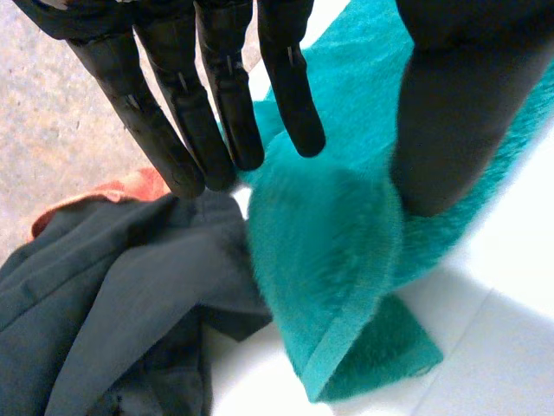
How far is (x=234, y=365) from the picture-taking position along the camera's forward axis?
7.47 inches

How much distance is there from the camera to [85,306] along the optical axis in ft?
0.61

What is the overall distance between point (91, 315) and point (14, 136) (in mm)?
444

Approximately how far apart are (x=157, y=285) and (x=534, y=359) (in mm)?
169

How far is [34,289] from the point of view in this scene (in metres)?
0.18

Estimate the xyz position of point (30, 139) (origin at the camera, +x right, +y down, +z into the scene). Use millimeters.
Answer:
(-363, -104, 494)

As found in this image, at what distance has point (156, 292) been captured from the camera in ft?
0.58

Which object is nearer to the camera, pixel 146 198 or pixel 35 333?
pixel 35 333

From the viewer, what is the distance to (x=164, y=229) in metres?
0.25

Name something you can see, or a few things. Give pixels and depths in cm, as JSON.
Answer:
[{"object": "dark garment", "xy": [113, 295], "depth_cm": 18.5}]

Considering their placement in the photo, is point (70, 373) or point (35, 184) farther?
point (35, 184)

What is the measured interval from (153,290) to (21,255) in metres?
0.14

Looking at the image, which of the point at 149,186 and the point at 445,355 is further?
the point at 149,186

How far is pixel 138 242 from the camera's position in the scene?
0.765 feet

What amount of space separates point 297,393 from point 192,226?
0.14m

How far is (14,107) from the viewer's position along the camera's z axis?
477 mm

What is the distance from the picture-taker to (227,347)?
199mm

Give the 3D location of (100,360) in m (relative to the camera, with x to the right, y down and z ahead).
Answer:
(-0.083, 0.070, 0.159)
